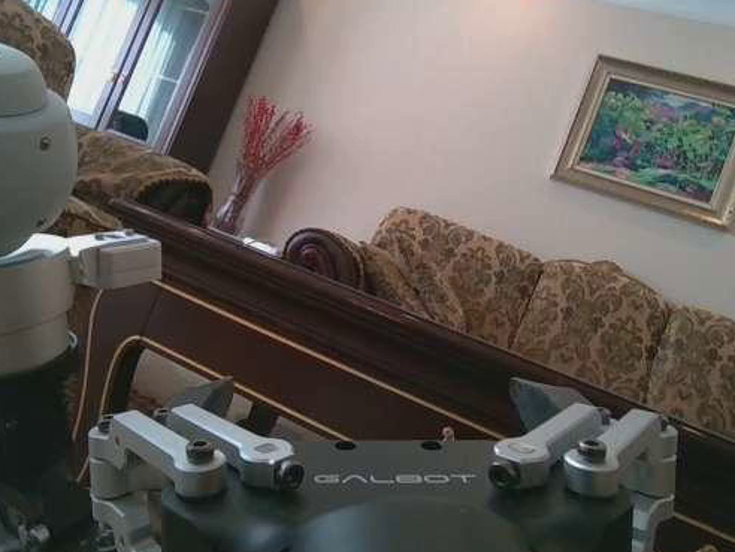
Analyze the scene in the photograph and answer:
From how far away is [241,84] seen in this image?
3308mm

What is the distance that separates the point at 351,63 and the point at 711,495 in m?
2.925

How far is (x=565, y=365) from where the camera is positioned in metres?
2.399

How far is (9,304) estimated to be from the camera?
0.271m

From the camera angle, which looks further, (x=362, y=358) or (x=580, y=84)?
(x=580, y=84)

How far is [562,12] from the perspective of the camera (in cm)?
296.9

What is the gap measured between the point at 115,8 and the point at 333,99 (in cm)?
136.4

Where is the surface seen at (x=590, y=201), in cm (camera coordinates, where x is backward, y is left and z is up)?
(-283.0, -106.7, 36.0)

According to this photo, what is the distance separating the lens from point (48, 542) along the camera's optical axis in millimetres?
297

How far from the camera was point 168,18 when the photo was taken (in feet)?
10.211

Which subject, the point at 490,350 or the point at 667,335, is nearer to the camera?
the point at 490,350

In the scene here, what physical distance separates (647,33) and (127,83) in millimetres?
2688

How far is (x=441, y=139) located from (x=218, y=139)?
4.172 feet

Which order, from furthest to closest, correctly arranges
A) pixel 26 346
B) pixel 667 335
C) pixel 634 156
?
pixel 634 156 > pixel 667 335 > pixel 26 346

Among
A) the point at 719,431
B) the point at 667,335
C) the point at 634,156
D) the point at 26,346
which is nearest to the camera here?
the point at 26,346

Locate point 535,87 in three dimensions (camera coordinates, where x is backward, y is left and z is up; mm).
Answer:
(-2954, -847, 953)

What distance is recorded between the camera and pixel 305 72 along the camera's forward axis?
327.1cm

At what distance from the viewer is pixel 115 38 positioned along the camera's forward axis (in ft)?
10.482

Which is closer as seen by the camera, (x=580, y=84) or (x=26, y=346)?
(x=26, y=346)

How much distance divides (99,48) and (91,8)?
0.270 meters

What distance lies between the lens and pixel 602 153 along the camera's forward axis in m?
2.834

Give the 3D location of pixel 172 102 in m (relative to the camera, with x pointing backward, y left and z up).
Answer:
(-2.967, 1.012, 0.900)

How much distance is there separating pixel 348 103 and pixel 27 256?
10.009ft
